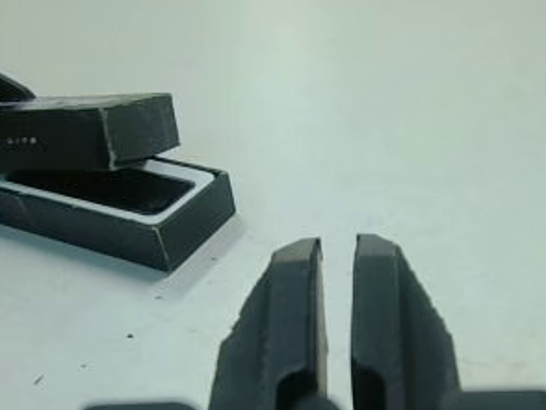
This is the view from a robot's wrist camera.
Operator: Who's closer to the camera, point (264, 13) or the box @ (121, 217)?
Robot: the box @ (121, 217)
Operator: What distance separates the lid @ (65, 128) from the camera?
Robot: 0.249m
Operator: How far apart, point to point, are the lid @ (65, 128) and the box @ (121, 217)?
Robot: 0.050m
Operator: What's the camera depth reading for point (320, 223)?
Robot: 0.247m
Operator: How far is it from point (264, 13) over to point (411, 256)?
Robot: 0.373m
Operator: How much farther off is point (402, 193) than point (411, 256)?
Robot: 0.039m
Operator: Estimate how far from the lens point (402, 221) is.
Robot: 0.240m
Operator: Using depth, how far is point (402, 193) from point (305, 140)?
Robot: 0.079m
